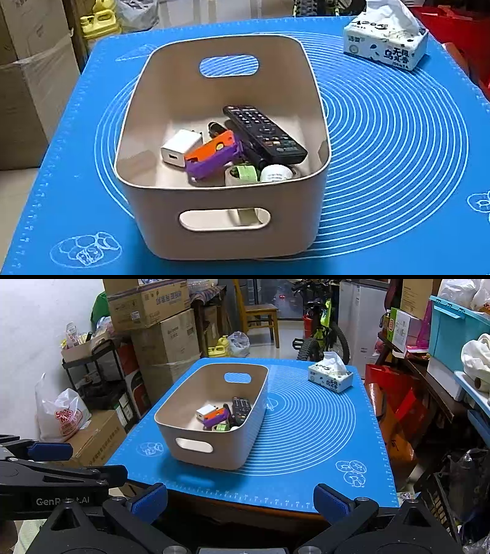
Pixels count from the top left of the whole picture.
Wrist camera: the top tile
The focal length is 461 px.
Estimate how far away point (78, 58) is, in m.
1.563
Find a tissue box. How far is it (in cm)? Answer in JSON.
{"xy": [386, 38], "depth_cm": 71.2}
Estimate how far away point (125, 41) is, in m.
0.897
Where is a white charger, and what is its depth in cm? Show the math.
Pixel: (180, 147)
Edge pixels: (167, 163), (192, 130)
Size in the image = sqrt((192 - 167)^2 + (163 - 130)^2) = 41 px
Physical size: about 5.5 cm
Distance from the camera = focal length * physical size / size in the image = 461 * 5.5 / 41 = 61.8 cm
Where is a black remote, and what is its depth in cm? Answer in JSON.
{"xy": [265, 134], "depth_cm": 56.4}
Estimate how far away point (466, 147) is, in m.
0.572
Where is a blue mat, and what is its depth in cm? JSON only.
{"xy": [410, 162], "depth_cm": 56.1}
